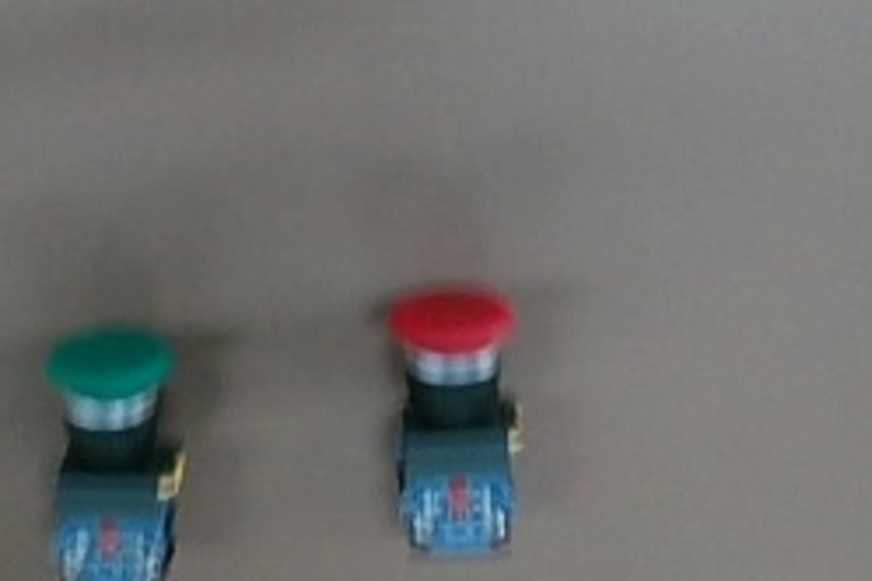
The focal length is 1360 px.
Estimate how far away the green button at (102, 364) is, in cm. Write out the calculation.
Real size ≈ 3.8 cm
Endpoints: (50, 364), (173, 364)
Size in pixels = 173 − 50 = 123 px
Distance from the camera = focal length × real size / size in pixels = 1360 × 3.8 / 123 = 42.0 cm
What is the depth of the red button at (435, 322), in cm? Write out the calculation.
Real size ≈ 3.8 cm
Endpoints: (390, 322), (513, 322)
Size in pixels = 513 − 390 = 123 px
Distance from the camera = focal length × real size / size in pixels = 1360 × 3.8 / 123 = 42.0 cm
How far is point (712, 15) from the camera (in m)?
0.414
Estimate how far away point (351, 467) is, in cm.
45.1
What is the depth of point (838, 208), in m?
0.430
